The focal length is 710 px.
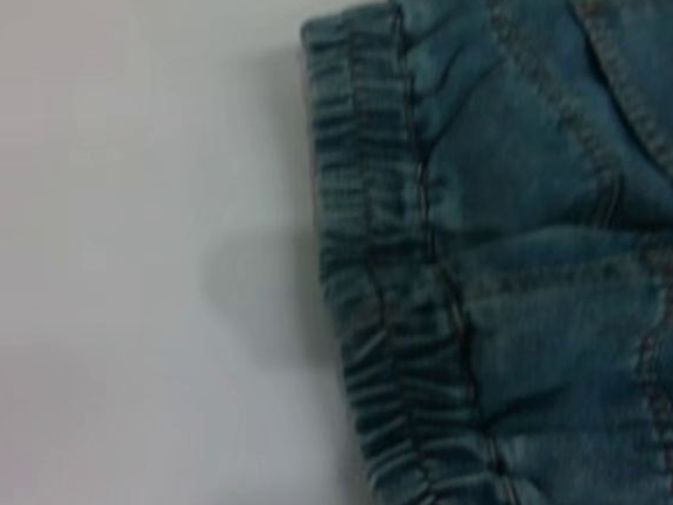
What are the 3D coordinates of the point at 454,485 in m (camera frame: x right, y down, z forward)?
(0.039, 0.078, 0.239)

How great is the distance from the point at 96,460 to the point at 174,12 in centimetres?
19.9

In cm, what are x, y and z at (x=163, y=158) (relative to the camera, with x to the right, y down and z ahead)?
(-7.2, -3.9, 29.5)

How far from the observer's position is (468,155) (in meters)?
0.291

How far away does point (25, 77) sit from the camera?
1.008ft

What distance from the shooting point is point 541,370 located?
0.830 feet

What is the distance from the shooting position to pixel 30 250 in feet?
0.901

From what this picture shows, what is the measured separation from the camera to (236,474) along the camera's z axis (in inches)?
9.65

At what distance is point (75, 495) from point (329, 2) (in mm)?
235

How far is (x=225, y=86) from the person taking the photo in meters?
0.311

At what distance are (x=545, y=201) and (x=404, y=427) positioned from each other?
103 mm

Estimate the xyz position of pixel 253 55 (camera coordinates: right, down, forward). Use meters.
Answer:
(-0.037, -0.089, 0.318)

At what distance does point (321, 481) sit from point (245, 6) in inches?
8.40

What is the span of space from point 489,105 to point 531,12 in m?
0.058

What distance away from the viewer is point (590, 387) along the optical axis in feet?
0.835

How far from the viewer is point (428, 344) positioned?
0.260m

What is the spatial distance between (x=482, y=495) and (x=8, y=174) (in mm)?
218

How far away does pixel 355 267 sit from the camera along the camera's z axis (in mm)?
274
